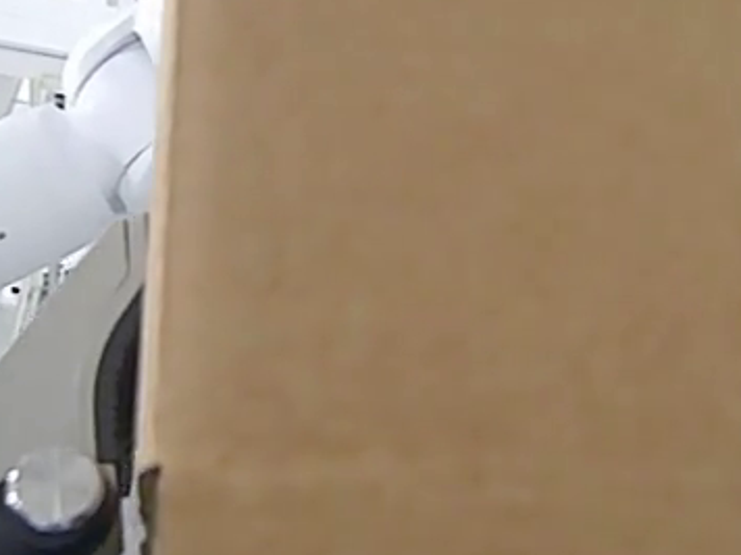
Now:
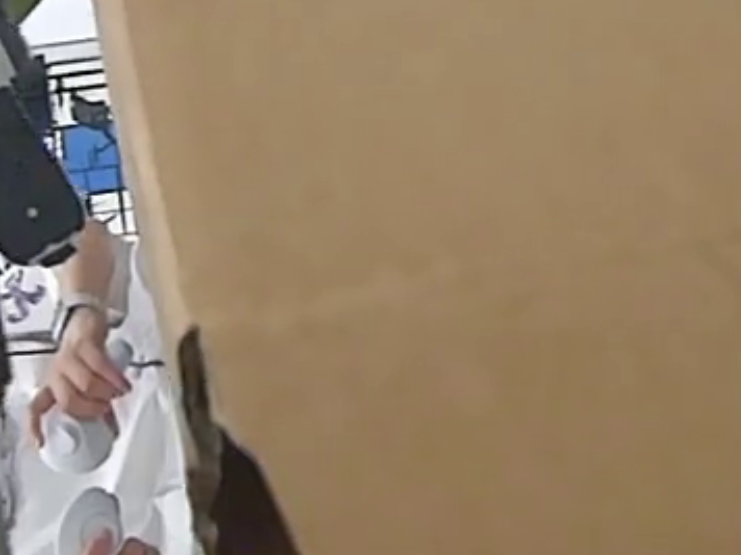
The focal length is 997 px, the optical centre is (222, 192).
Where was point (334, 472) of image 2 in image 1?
moved
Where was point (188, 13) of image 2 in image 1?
moved
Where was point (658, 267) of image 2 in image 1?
moved
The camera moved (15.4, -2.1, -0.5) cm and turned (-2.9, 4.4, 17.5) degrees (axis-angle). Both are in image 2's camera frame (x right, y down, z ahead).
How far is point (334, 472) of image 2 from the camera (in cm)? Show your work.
In image 1: it moved, so can't triangulate
Estimated depth ≈ 6.1 cm
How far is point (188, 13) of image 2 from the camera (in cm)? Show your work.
In image 1: it moved, so can't triangulate
Estimated depth ≈ 8.2 cm
